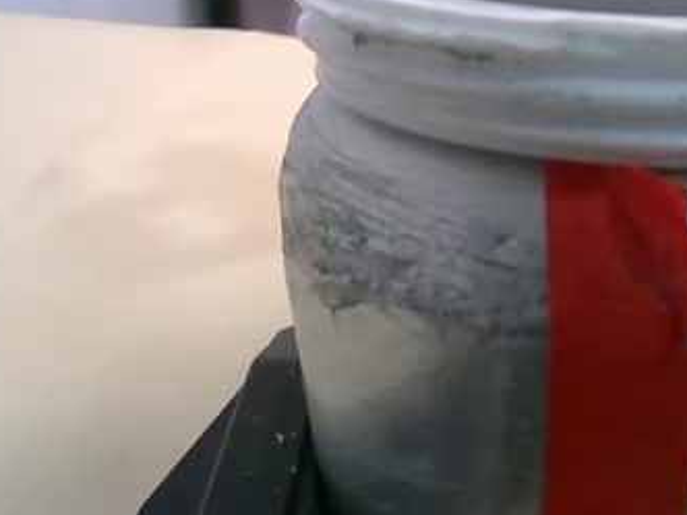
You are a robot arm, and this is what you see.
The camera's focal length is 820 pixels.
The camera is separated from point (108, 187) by 435 millimetres.
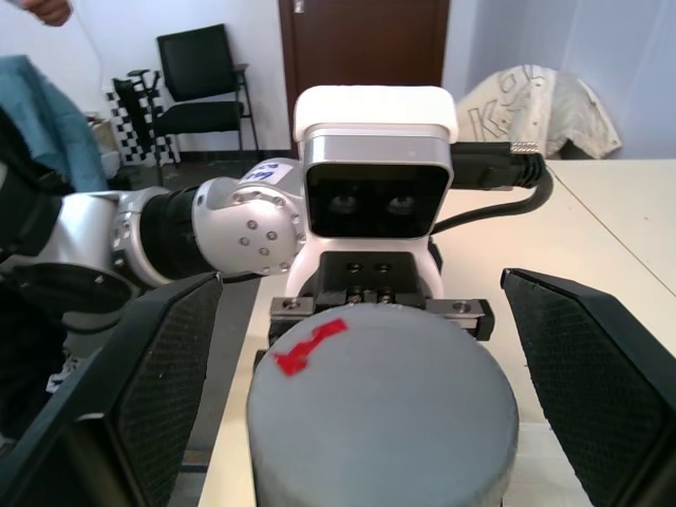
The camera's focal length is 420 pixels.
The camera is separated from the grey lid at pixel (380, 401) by 72 millimetres.
